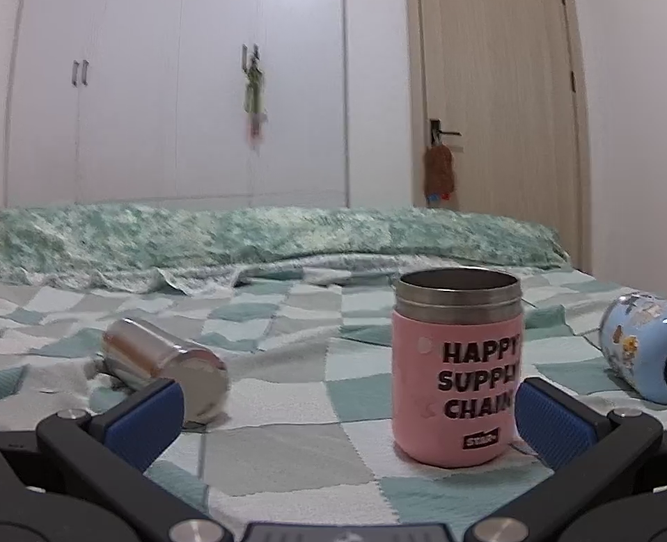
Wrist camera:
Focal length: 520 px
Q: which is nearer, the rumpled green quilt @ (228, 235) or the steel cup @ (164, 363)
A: The steel cup.
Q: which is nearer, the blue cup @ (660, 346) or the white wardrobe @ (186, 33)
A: The blue cup.
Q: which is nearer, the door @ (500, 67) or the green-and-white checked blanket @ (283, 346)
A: The green-and-white checked blanket.
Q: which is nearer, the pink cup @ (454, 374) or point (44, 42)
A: The pink cup @ (454, 374).
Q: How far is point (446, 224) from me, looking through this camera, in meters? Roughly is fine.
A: 1.20 meters.
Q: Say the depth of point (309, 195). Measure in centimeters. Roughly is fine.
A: 231 centimeters.
